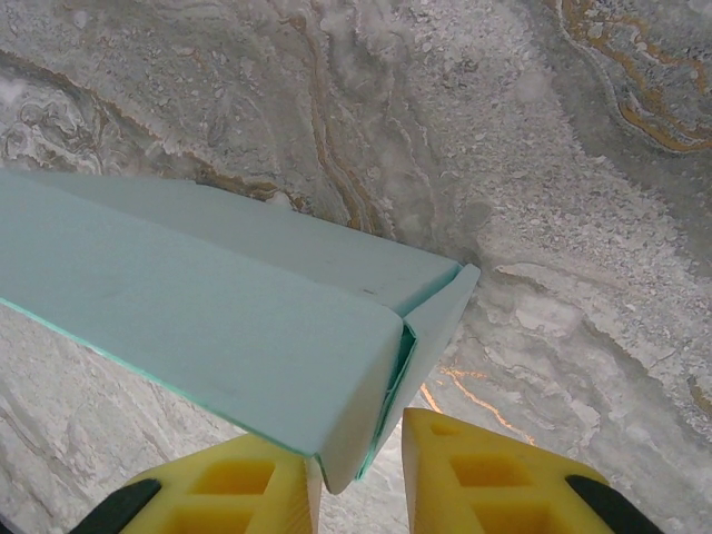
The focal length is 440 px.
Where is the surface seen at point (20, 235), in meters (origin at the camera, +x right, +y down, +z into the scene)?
(-0.081, -0.008, 0.103)

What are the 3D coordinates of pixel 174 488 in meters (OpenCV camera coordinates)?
(-0.027, 0.032, 0.062)

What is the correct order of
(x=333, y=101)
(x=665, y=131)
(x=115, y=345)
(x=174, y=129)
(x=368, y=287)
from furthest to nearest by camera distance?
(x=174, y=129) > (x=333, y=101) > (x=665, y=131) > (x=368, y=287) > (x=115, y=345)

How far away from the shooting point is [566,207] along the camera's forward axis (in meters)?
0.172

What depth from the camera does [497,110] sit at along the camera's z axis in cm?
17.9

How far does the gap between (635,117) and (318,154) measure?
0.434 ft

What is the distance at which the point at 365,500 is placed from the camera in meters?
0.216

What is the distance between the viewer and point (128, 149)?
254 mm

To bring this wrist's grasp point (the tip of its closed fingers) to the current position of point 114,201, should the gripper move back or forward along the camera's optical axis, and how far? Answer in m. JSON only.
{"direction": "forward", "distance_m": 0.034}

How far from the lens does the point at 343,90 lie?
0.203 metres

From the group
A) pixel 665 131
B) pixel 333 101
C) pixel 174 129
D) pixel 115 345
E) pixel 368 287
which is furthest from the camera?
pixel 174 129

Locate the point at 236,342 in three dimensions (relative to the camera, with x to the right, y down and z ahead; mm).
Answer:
(-22, 14, 79)

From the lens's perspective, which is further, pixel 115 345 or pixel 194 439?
pixel 194 439

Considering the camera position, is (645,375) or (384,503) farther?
(384,503)

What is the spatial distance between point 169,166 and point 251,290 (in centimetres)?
18.4

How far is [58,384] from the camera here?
29.5cm

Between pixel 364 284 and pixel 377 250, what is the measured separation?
0.053 meters

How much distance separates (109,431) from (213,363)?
0.264m

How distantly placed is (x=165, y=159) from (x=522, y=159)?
19.0 centimetres

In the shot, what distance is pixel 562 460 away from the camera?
0.225 ft

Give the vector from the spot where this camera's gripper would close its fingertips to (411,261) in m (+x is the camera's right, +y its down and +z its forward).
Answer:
(0.018, -0.037, 0.064)

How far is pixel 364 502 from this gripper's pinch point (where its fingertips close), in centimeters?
14.8

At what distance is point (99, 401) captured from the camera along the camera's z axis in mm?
281

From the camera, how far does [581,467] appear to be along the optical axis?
66 millimetres

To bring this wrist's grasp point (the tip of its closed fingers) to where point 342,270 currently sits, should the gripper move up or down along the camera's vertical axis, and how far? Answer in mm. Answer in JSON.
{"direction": "up", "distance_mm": 35}

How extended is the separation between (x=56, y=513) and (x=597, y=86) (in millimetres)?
417

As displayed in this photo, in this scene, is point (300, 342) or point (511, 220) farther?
point (511, 220)
